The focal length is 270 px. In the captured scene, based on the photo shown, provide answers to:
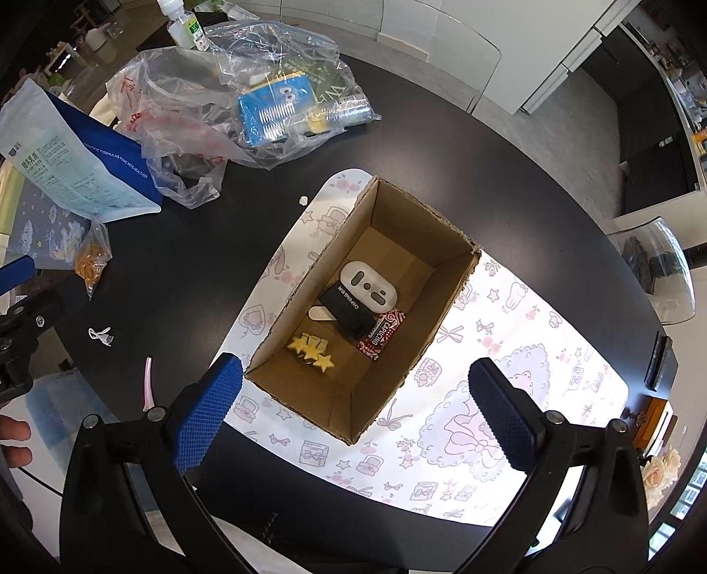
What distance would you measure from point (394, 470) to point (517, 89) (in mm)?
1634

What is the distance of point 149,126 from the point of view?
0.206m

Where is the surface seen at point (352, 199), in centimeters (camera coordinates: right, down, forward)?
(-0.3, -10.5, 34.3)

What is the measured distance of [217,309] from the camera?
331mm

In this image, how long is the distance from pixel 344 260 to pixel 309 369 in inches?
5.41

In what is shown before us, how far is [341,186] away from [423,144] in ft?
0.467

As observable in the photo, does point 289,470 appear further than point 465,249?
Yes

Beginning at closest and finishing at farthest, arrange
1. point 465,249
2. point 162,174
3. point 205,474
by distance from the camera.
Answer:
point 465,249
point 162,174
point 205,474

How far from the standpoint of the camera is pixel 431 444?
326 mm

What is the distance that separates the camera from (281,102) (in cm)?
32.6

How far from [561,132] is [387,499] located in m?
1.995

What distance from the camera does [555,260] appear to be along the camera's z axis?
0.350 meters

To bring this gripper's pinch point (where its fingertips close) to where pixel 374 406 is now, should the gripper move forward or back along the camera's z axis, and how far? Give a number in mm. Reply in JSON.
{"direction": "forward", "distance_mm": 80}

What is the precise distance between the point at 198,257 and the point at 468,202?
38.7 cm

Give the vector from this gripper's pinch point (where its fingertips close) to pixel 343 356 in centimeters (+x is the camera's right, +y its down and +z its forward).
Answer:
(-1.4, 5.7, 19.5)

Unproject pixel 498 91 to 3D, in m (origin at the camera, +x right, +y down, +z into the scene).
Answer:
(0.787, -1.031, 1.069)

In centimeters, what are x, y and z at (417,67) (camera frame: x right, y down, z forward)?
(35.5, -119.8, 116.2)

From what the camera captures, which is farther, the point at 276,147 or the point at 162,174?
the point at 276,147

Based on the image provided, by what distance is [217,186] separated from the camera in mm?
322

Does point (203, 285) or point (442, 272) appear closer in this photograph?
point (442, 272)

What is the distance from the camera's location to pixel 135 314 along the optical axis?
32.6cm

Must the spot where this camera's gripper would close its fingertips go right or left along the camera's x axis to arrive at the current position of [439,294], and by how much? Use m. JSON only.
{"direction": "right", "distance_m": 0.078}

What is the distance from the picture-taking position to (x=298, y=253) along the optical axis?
0.337 meters

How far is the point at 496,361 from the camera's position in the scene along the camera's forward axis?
0.336m

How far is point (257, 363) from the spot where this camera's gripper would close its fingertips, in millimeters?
118

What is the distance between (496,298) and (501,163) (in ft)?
0.700

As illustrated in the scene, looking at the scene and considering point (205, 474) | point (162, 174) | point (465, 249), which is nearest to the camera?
point (465, 249)
